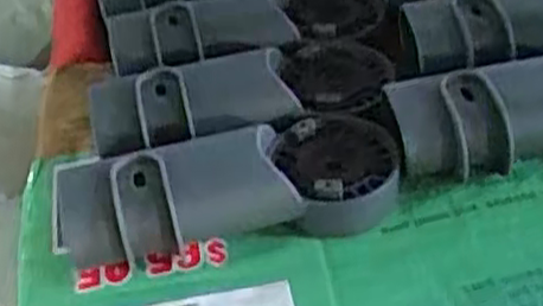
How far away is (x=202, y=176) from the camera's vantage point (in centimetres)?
43.5

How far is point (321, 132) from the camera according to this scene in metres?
0.46

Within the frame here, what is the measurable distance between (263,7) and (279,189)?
0.21 m

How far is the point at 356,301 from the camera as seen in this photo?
402mm

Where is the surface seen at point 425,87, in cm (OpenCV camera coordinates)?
(8.0, -3.4, 45.8)

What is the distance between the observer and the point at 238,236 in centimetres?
42.6

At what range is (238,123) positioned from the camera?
45.7 cm

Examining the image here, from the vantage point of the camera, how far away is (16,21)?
1.14 meters

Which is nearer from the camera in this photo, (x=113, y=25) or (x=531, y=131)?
(x=531, y=131)

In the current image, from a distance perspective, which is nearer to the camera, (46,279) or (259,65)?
(46,279)

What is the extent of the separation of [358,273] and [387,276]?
0.01 metres

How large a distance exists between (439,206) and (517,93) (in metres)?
0.07

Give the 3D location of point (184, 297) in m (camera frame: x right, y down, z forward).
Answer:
(-0.040, 0.067, 0.410)

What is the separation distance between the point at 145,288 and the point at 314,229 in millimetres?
86

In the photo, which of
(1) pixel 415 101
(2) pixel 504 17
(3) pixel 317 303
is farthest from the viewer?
(2) pixel 504 17

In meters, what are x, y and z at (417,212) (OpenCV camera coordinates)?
(0.073, 0.030, 0.434)

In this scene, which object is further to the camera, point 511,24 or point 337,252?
point 511,24

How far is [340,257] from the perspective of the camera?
423mm

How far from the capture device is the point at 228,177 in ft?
1.40

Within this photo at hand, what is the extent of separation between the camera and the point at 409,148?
1.465ft

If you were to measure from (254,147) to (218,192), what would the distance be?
0.03 m

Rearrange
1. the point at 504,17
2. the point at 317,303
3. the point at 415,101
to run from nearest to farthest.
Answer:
the point at 317,303 → the point at 415,101 → the point at 504,17

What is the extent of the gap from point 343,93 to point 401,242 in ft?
0.31
